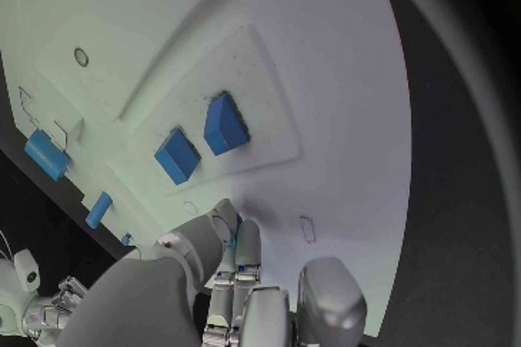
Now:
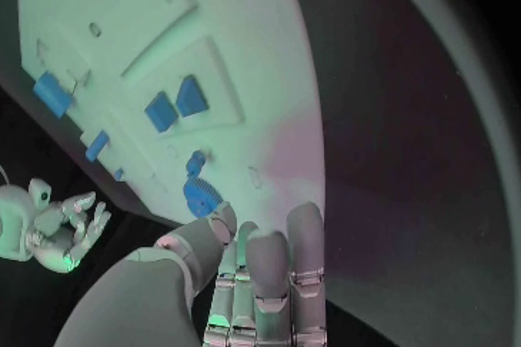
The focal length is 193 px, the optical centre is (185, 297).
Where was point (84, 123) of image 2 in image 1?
[84, 185]
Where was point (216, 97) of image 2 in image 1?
[261, 121]
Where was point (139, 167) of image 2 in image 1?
[148, 230]
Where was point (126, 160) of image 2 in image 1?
[133, 223]
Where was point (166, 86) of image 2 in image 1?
[183, 117]
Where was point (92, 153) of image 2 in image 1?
[93, 218]
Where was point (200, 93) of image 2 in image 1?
[238, 117]
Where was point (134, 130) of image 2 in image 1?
[141, 187]
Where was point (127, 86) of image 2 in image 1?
[128, 130]
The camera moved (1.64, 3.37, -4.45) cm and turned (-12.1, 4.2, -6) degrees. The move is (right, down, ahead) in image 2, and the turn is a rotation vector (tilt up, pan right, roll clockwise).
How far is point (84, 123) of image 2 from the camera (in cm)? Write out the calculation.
In image 1: (84, 185)
Lens distortion: too large to triangulate
Estimated depth ≈ 25.7 cm
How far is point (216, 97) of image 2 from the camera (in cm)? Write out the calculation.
In image 1: (261, 121)
Lens distortion: too large to triangulate
Estimated depth ≈ 10.2 cm
